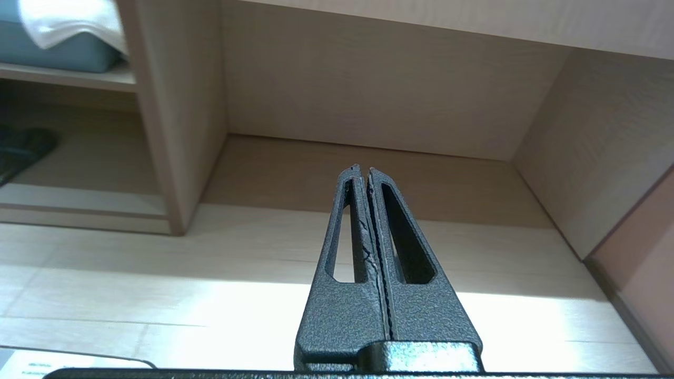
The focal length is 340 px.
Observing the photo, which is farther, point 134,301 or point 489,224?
point 489,224

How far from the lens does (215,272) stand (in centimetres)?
84.5

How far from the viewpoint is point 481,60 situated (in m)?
1.151

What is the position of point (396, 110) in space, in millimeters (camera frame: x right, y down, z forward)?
(216, -297, 1260)

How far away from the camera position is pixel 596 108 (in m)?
1.008

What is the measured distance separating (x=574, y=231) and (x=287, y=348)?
36.85 inches

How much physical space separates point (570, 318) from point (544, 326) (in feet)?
0.283

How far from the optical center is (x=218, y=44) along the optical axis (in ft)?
3.419

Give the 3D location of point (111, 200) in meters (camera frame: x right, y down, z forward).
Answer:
(-0.593, 0.026, 0.881)

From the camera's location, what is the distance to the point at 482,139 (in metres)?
1.343

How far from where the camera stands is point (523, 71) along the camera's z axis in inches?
46.18

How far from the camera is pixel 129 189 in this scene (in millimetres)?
918

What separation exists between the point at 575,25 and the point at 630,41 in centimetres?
11.5

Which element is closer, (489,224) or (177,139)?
(177,139)

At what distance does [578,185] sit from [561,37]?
63.9 cm

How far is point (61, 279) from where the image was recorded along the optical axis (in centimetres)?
77.7

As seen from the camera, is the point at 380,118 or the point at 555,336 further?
the point at 380,118

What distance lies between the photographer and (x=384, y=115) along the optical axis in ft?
4.169

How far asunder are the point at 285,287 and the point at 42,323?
50.4cm

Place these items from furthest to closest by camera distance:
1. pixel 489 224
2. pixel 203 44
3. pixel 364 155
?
pixel 364 155, pixel 489 224, pixel 203 44

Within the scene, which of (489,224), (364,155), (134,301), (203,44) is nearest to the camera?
(134,301)

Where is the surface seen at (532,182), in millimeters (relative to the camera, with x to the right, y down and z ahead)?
(731, -30, 1269)

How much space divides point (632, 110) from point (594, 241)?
376 millimetres
